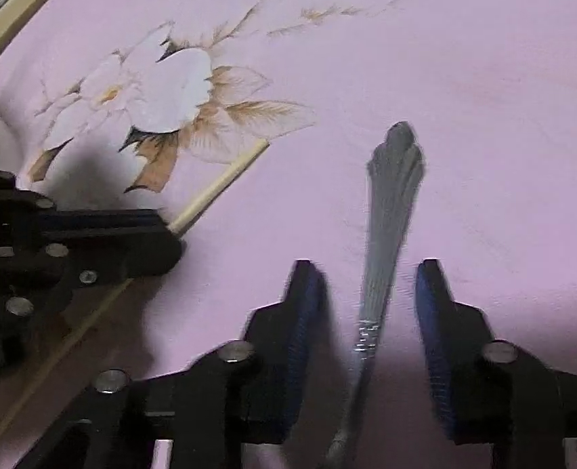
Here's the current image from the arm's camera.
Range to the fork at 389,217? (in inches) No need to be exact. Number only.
5
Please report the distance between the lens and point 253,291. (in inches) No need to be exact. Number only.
5
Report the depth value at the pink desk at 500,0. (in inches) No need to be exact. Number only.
6
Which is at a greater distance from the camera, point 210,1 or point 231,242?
point 210,1
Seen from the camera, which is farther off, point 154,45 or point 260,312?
point 154,45
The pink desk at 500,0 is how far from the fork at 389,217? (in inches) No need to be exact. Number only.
5
